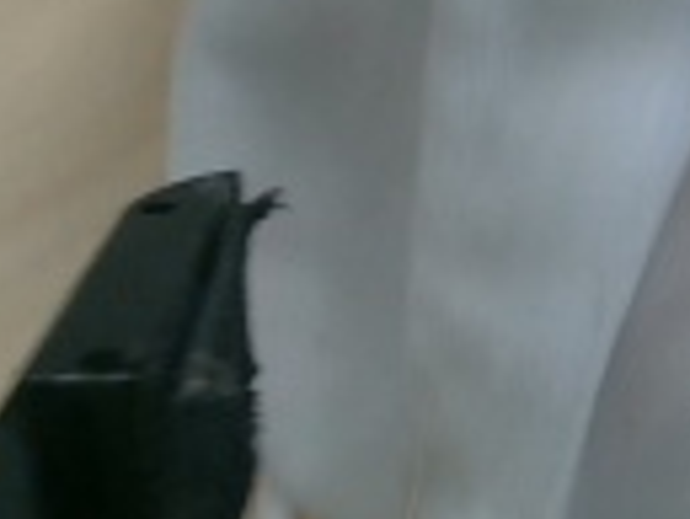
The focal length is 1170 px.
Need depth of point [280, 141] from the camera. Round it. Spell it out. Seven inches
depth of point [334, 13]
Round it. Spell it out. Seven inches
What depth would a depth sensor at the camera report for point [280, 50]? Round it. Spell it out. Seven inches
